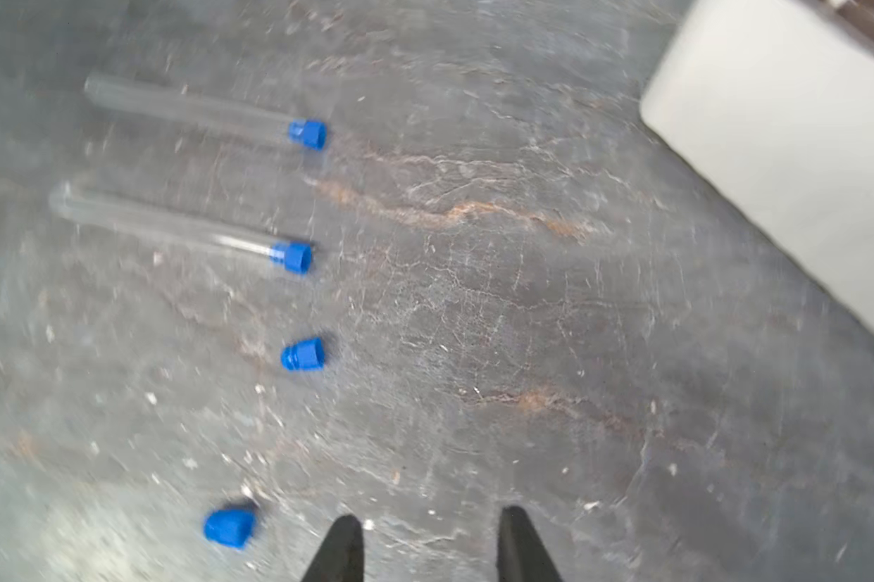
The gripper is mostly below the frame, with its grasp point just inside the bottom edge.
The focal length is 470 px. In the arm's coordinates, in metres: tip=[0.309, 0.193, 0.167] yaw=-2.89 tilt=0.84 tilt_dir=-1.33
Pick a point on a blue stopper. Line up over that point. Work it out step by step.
Blue stopper: at (304, 356)
Going straight down, the gripper lands at: (421, 511)
Error right in the picture ≈ -0.063 m
Error up in the picture ≈ 0.071 m
Picture right, in the arm's axes = (cos(yaw), sin(yaw)) = (cos(-2.89), sin(-2.89)) = (-0.969, -0.249)
Picture up, in the arm's axes = (-sin(yaw), cos(yaw)) = (0.249, -0.969)
Move = error right × picture right + error up × picture up = -0.063 × (-0.969, -0.249) + 0.071 × (0.249, -0.969) = (0.079, -0.053) m
New position = tip + move = (0.309, 0.193) + (0.079, -0.053) = (0.388, 0.140) m
Length of the move = √(0.079² + (-0.053)²) = 0.095 m
Lined up to begin with (within 0.02 m)? 0.095 ≥ 0.02, so no
